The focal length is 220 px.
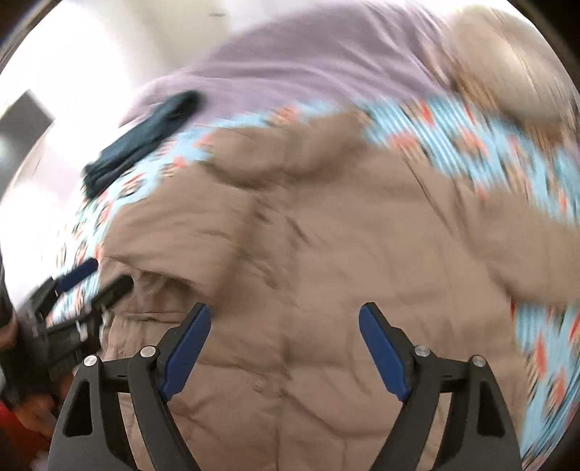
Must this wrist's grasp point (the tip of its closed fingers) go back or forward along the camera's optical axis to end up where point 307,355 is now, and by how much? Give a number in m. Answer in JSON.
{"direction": "forward", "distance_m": 0.032}

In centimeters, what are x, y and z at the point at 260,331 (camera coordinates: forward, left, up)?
(17.8, 2.0, -7.1)

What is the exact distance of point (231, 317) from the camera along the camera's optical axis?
190 mm

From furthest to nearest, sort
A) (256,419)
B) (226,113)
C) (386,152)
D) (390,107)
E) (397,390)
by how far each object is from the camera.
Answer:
(226,113) > (390,107) > (386,152) > (256,419) > (397,390)

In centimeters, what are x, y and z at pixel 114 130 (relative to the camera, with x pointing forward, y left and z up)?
(67.1, 74.8, 51.5)

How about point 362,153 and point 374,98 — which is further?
point 374,98

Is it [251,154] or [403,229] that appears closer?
[403,229]

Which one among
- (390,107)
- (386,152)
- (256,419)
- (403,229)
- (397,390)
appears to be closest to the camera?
(397,390)

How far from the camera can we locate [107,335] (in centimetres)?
21.0

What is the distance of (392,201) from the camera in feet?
0.702

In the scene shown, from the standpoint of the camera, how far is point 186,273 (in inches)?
7.59

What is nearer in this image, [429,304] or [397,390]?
[397,390]

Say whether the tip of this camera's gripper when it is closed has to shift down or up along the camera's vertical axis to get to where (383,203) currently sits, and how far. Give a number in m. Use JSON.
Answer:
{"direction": "up", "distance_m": 0.083}

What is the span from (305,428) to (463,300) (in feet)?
0.541

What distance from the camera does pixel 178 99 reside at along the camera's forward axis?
0.459 metres

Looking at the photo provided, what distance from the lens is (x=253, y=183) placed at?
0.270m

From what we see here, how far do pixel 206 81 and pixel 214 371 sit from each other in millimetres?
773

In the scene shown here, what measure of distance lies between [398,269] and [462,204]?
12.1 cm

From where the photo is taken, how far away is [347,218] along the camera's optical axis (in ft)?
0.730

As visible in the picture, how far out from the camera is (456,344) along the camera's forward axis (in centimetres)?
12.6

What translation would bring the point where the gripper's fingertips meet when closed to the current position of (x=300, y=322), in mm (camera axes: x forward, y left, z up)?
(49, -12, -25)

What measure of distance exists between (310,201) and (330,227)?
4.3cm

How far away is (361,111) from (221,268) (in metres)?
0.354

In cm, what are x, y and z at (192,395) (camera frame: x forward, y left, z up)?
(15.3, 8.0, -13.0)

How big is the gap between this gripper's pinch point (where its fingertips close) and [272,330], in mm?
59

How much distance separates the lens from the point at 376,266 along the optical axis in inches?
7.38

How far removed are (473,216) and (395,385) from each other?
0.697 ft
